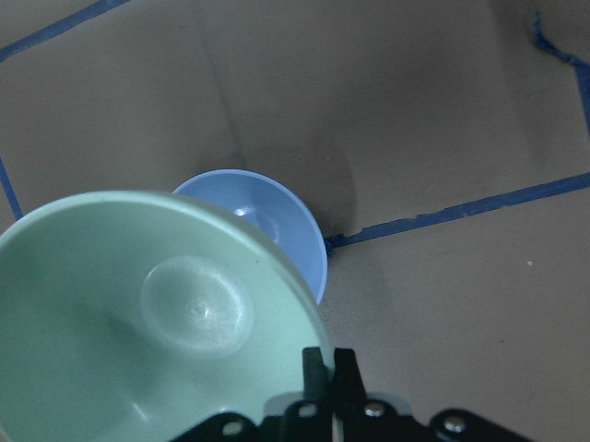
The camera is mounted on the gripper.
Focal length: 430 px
Depth reading at pixel (553, 339)?
Answer:
Roughly 320 mm
What depth would a depth sensor at the camera report for pixel (82, 390)?
Answer:
Roughly 183 mm
Find the distance between pixel (16, 228) and the camera.
Answer:
Roughly 141 mm
Which has the larger distance to the camera, pixel (253, 155) or pixel (535, 61)?
Answer:
Pixel (253, 155)
Please determine whether pixel (68, 87) is closer to the camera than pixel (466, 180).
Answer:
Nope
